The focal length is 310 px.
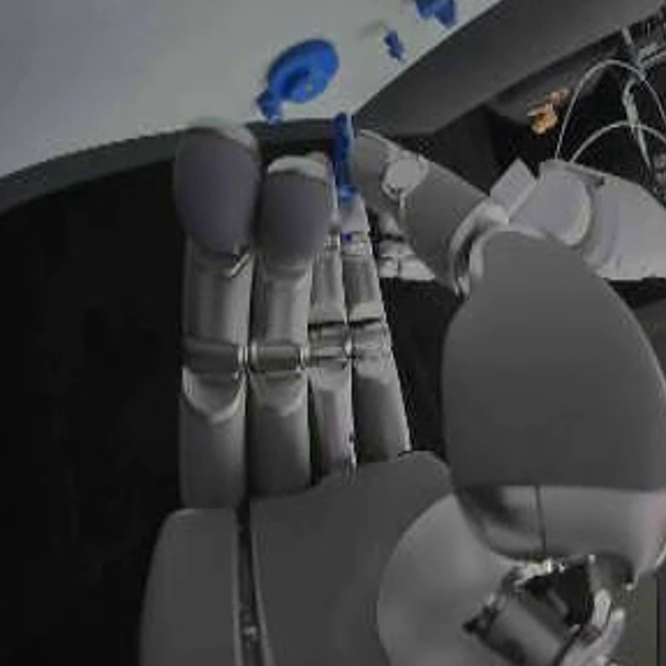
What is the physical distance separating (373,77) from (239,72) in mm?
171

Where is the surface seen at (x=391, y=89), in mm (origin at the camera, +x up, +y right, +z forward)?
(261, 69, 358)

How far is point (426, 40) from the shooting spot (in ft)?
0.825

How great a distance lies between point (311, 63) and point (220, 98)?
3.01 inches

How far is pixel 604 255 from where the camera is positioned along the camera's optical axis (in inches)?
11.01

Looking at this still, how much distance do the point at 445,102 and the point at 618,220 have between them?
1.205ft

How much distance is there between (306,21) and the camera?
6.88 inches

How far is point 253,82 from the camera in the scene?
8.61 inches

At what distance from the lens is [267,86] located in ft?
0.771

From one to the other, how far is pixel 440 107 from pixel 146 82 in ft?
1.725

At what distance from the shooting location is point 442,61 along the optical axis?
317 millimetres

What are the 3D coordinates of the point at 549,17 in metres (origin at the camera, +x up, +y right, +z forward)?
(0.328, 0.264, 0.246)

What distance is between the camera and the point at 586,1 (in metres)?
0.209

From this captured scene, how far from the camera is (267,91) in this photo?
0.238m

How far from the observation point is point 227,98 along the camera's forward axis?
0.733 feet

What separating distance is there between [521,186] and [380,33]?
212 mm

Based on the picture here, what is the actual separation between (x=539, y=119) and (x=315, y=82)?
81.74 inches

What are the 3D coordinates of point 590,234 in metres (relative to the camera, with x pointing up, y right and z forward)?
(0.089, 0.309, 0.281)
